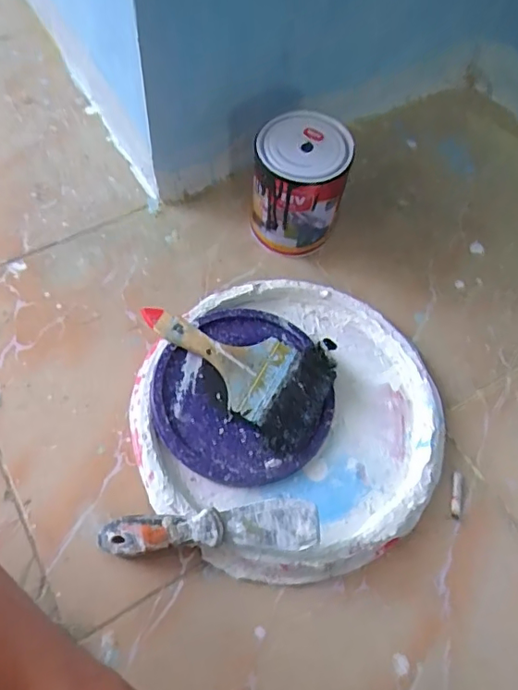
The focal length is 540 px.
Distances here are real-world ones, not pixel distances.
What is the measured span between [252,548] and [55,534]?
0.18 meters

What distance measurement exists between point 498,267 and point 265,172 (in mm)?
324

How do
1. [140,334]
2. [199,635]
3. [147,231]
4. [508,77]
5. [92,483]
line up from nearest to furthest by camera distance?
[199,635]
[92,483]
[140,334]
[147,231]
[508,77]

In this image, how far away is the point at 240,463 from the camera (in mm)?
531

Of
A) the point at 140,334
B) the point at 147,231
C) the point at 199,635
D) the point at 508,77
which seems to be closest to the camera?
the point at 199,635

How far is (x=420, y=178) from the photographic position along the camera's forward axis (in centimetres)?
75.3

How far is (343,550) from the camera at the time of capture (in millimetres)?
492

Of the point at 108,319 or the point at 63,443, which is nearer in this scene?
the point at 63,443

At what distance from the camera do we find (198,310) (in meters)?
0.60

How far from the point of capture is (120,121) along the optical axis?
2.800ft

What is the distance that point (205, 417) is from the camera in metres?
0.55

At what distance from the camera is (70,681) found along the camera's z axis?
0.25m

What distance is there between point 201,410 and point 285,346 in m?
0.11

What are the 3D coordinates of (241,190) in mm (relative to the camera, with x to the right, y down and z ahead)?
(-22, -198, 701)

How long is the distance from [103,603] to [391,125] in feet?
2.29

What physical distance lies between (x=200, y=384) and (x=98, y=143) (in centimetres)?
40.1

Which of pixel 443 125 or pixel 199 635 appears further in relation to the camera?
pixel 443 125

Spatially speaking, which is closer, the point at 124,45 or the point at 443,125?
the point at 124,45

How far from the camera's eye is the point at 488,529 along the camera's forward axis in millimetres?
530

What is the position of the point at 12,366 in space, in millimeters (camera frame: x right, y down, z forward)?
(-262, 23, 579)

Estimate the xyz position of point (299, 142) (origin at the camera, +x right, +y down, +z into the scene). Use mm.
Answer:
(43, -217, 584)

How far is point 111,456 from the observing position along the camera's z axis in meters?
0.54

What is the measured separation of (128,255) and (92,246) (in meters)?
0.04
